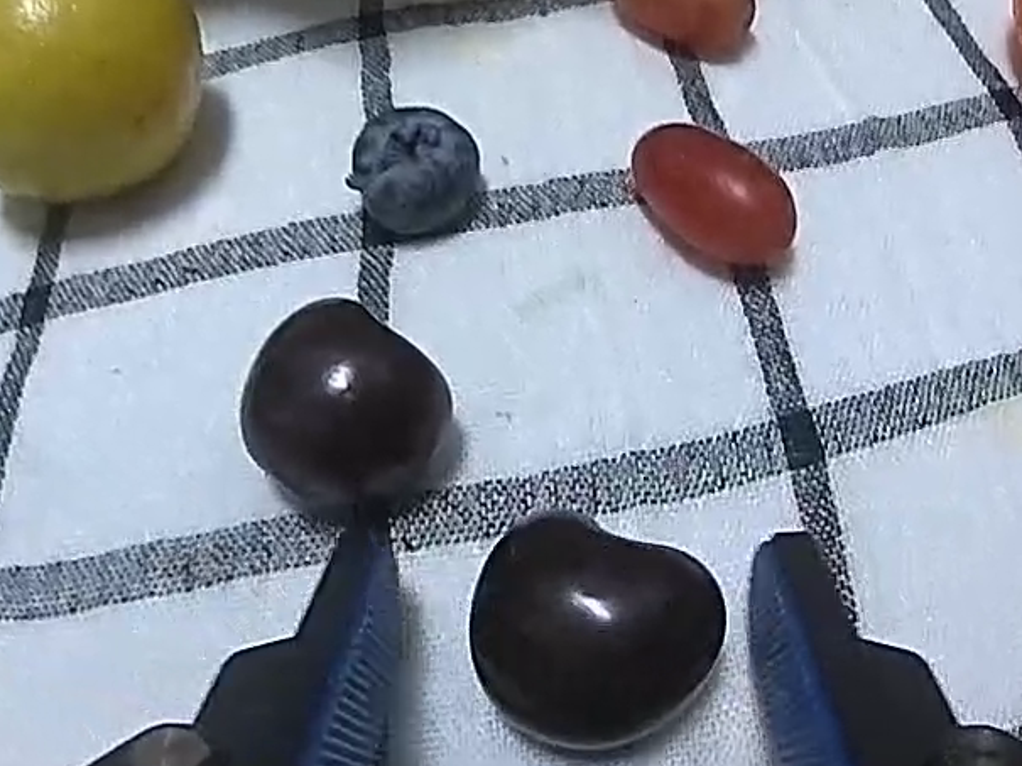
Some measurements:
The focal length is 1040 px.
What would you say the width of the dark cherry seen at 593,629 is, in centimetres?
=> 2.8
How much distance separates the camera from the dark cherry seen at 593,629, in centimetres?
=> 10.7
